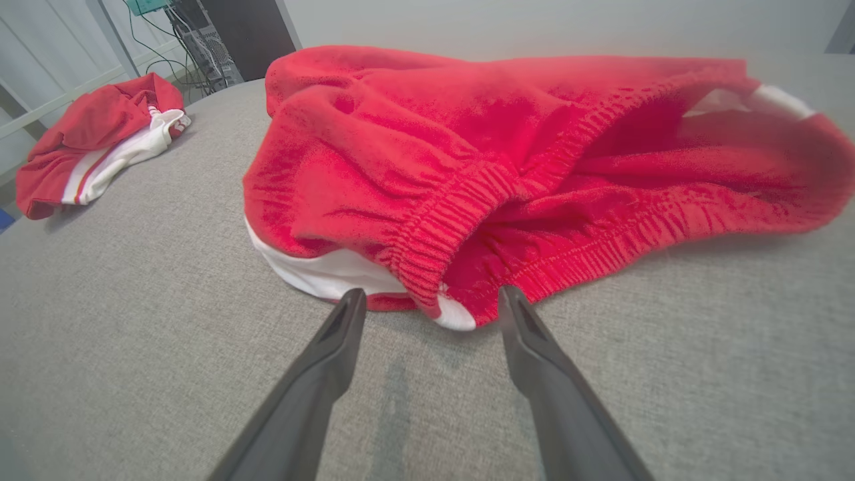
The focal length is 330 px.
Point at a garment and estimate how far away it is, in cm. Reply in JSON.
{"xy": [120, 124], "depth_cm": 31.3}
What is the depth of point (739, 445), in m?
0.087
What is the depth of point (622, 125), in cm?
13.1
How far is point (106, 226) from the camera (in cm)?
24.8
